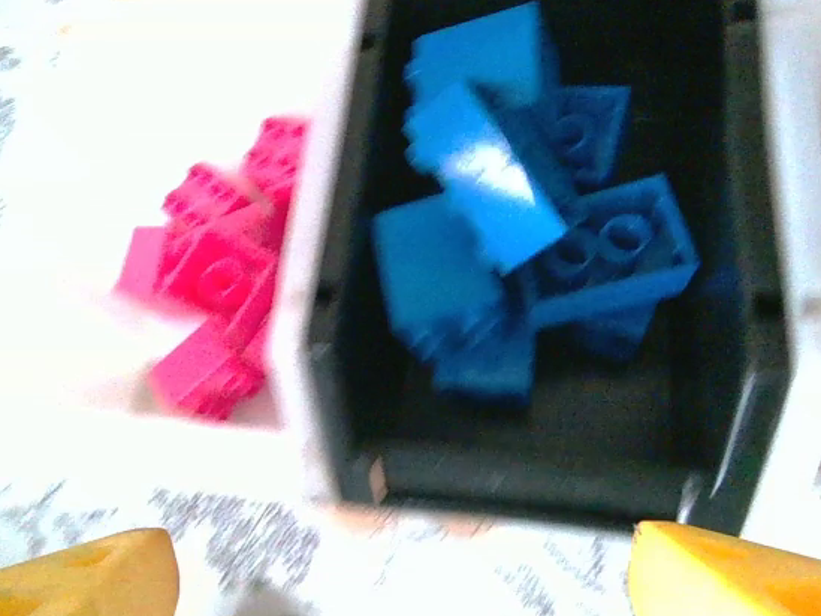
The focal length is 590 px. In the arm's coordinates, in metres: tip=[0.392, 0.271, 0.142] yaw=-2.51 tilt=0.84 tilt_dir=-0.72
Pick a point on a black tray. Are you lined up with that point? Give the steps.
Black tray: pixel (512, 491)
Where the gripper would land if lowered vertically: (486, 558)
Error right in the image ≈ 0.014 m
Error up in the image ≈ 0.019 m
Image right, in the arm's axes = (cos(yaw), sin(yaw)) = (cos(-2.51), sin(-2.51)) = (-0.807, -0.590)
Image up, in the arm's axes = (-sin(yaw), cos(yaw)) = (0.590, -0.807)
Move = error right × image right + error up × image up = 0.014 × (-0.807, -0.590) + 0.019 × (0.590, -0.807) = (0.000, -0.024) m
Target = tip + move = (0.392, 0.271) + (0.000, -0.024) = (0.392, 0.247) m
Length of the move = √(0.000² + (-0.024)²) = 0.024 m
Lined up (within 0.02 m)? 0.024 ≥ 0.02, so no
